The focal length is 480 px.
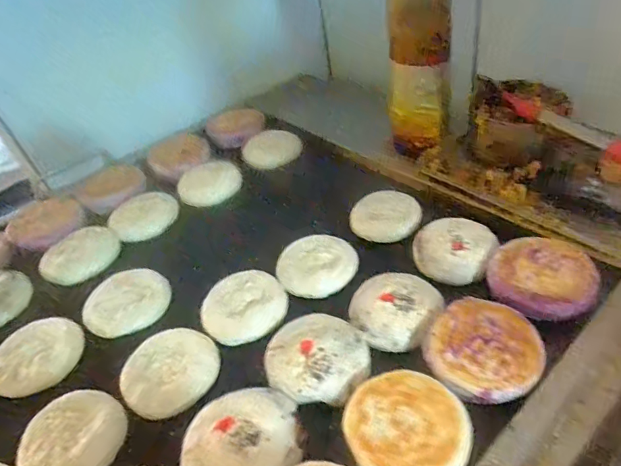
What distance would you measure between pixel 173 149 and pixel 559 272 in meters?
0.653

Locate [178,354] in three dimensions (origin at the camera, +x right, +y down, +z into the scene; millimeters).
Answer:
(-141, 131, 527)

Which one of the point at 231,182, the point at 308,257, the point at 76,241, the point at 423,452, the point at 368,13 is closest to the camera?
the point at 423,452

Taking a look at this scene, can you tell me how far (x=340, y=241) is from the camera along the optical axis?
2.070 ft

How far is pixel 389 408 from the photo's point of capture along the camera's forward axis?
41.4 cm

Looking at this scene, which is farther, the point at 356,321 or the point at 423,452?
the point at 356,321

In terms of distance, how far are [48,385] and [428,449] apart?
1.401ft

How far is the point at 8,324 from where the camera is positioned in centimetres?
66.5

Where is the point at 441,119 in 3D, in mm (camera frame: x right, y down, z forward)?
(200, -173, 713)

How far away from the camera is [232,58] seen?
100.4cm

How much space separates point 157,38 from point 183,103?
0.530ft

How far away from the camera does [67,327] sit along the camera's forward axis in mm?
585

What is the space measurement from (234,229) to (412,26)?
444 millimetres

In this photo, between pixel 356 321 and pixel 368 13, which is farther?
pixel 368 13

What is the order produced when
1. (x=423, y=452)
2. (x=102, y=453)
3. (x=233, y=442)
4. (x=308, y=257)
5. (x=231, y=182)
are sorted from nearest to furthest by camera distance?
1. (x=423, y=452)
2. (x=233, y=442)
3. (x=102, y=453)
4. (x=308, y=257)
5. (x=231, y=182)

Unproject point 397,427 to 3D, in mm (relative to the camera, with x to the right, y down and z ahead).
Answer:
(75, 166, 401)

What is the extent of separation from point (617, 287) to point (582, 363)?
107 mm

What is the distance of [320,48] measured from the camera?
3.726 ft

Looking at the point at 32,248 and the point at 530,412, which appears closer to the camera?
the point at 530,412

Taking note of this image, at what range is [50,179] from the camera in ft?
2.811

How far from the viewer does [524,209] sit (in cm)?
59.7

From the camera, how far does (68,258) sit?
2.209 ft

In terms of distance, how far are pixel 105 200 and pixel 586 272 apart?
68.6 centimetres
